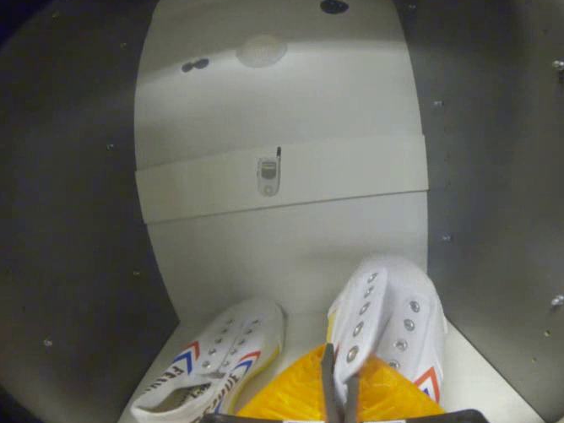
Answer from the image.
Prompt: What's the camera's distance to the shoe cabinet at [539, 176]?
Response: 0.105 m

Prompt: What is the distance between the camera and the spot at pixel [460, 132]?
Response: 0.192 m

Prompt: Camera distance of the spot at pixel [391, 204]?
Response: 0.295 m

